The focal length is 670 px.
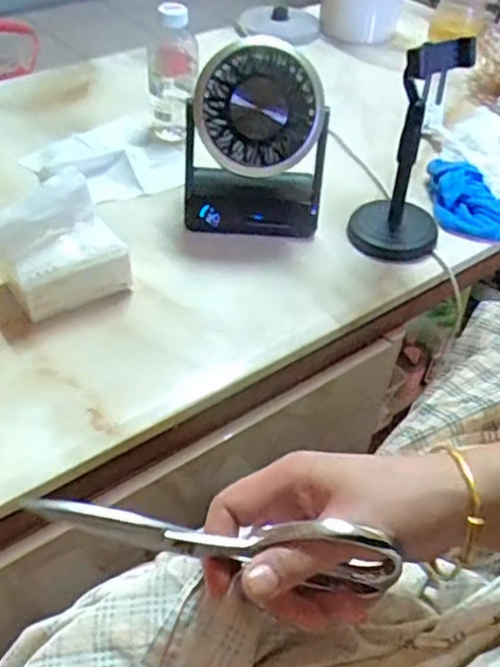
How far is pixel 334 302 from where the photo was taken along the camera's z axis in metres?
0.778

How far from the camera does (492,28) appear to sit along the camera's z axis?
121.5cm

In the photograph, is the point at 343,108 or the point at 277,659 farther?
the point at 343,108

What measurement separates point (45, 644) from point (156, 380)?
0.334 metres

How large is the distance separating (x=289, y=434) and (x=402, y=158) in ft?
1.977

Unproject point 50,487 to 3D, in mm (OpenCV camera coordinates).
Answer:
(-173, 133, 573)

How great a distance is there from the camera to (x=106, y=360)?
66.7 centimetres

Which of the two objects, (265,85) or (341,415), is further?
(341,415)

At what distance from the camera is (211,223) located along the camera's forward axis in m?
0.819

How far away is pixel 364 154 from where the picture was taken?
1072 millimetres

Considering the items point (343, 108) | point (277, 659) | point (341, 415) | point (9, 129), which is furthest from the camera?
point (341, 415)

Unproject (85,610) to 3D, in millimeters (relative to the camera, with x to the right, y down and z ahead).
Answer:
(-93, 156, 371)

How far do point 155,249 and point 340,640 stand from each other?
52.4 cm

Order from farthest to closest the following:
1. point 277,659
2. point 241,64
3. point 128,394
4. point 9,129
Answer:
point 9,129 → point 241,64 → point 128,394 → point 277,659

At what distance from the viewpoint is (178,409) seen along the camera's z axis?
649 millimetres

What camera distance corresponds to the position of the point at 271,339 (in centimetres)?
74.7

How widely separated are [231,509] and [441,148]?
2.640ft

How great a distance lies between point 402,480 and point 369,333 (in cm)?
46.2

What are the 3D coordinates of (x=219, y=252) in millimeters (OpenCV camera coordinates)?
(-37, -96, 814)

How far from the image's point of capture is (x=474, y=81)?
1150 millimetres

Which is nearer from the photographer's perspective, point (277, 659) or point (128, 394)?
point (277, 659)

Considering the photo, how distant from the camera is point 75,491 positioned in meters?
0.594

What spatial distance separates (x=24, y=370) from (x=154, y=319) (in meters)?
0.146
